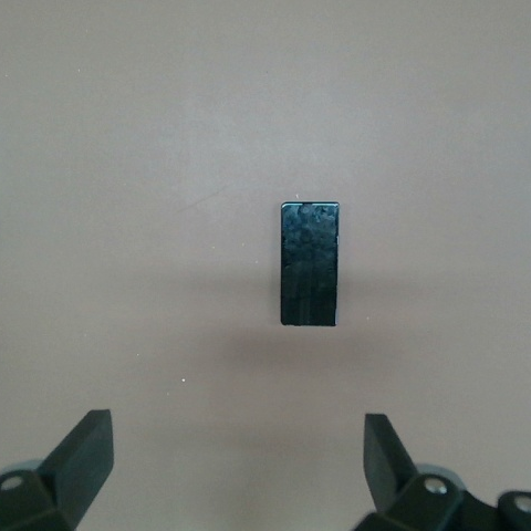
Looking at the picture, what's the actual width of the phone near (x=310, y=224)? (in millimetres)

roughly 70 mm

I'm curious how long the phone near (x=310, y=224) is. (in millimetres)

roughly 156 mm

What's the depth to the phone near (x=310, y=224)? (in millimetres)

roughly 535 mm

